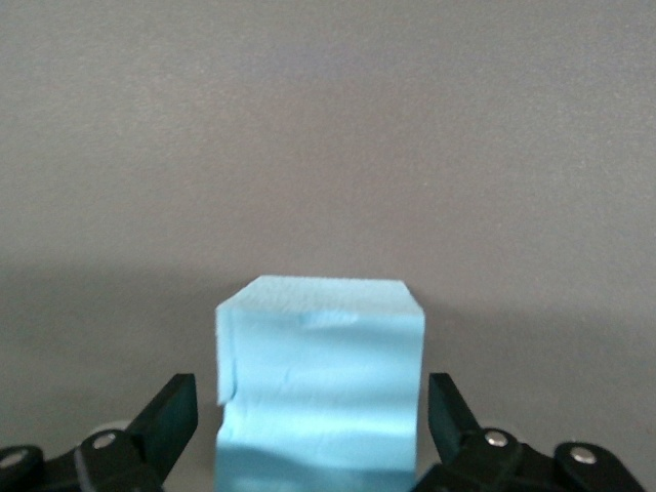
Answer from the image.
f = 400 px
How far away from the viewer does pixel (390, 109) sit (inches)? 6.1 in, roughly.
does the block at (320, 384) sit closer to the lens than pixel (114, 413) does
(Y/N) Y
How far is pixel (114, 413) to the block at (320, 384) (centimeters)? About 10.8 cm, straight-line.
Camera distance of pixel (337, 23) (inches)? About 6.0 in.
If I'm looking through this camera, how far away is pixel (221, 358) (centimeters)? Roughly 11.5 cm.
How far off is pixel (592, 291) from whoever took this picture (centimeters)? Maybe 16.0 cm.
